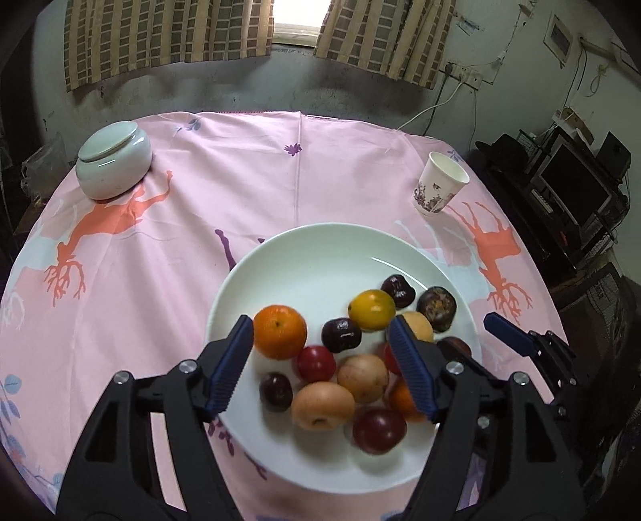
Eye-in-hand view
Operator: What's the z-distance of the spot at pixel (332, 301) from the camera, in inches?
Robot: It's about 9.3 inches away.
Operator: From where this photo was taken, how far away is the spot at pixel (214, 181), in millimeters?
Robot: Somewhere near 313 millimeters.
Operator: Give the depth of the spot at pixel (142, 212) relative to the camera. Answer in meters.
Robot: About 0.255 meters.
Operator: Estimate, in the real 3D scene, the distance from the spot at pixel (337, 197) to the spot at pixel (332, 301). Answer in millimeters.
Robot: Around 163 millimeters, point to point.
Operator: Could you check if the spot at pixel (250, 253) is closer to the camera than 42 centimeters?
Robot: yep
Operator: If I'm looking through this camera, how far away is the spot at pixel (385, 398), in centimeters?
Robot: It's 17.6 centimeters away.
